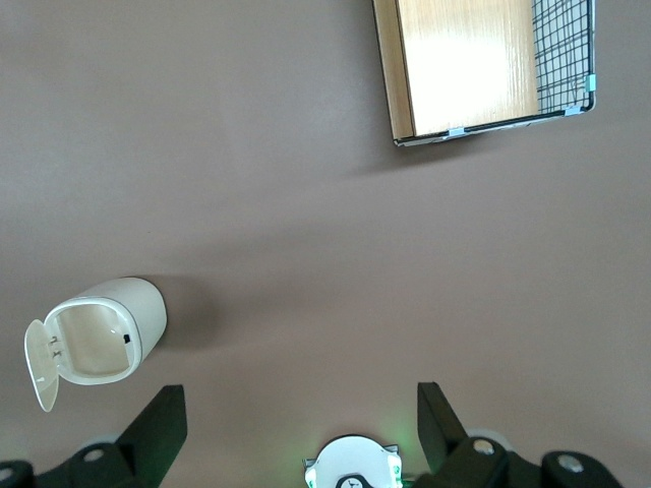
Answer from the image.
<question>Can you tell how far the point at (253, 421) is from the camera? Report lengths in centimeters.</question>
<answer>Maybe 74.2 centimeters.</answer>
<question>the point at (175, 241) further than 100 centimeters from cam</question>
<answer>No.</answer>
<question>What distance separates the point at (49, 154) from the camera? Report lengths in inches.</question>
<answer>24.6 inches from the camera.</answer>
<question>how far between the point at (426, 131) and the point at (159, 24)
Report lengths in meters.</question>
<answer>I get 0.438 meters.</answer>
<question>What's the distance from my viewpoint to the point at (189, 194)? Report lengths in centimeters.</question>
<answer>Roughly 64.4 centimeters.</answer>
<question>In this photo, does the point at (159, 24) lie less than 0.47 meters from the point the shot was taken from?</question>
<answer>No.</answer>
